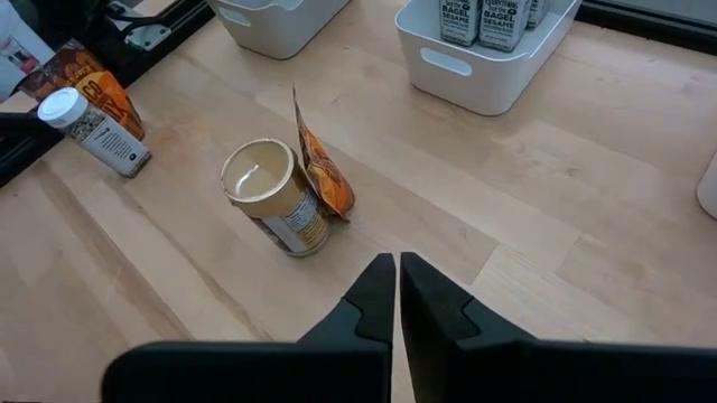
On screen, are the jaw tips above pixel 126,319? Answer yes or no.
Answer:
Yes.
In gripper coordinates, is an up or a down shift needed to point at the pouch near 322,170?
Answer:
Down.
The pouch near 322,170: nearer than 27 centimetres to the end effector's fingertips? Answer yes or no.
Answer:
Yes.
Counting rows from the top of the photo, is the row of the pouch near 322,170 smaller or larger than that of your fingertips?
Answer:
Smaller.
